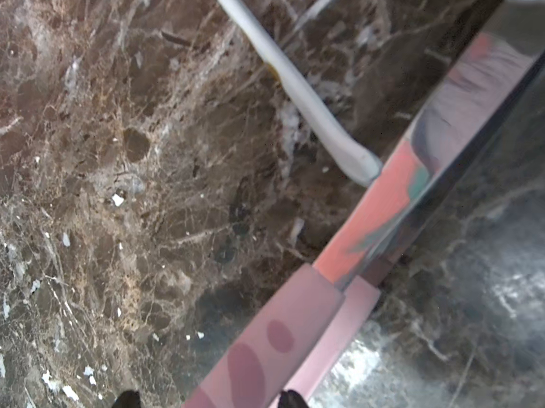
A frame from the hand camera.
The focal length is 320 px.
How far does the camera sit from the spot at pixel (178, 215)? About 0.151 meters.
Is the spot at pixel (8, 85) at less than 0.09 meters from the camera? No.
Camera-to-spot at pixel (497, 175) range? About 0.116 meters.
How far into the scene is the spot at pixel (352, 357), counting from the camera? About 0.135 meters.
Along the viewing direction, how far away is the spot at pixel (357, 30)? About 0.121 meters.
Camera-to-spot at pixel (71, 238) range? About 0.175 meters.
